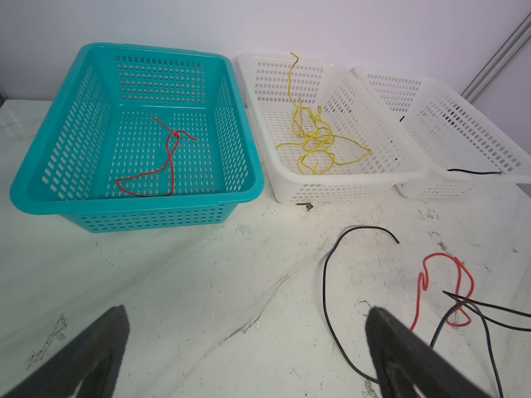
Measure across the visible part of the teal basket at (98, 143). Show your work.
Real span ≈ 26.3 cm
Edges: (38, 131), (256, 153)
Apparent span = √((256 - 38)² + (153 - 131)²) = 219 px
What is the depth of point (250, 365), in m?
0.270
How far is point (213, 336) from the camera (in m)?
0.281
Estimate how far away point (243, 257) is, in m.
0.348
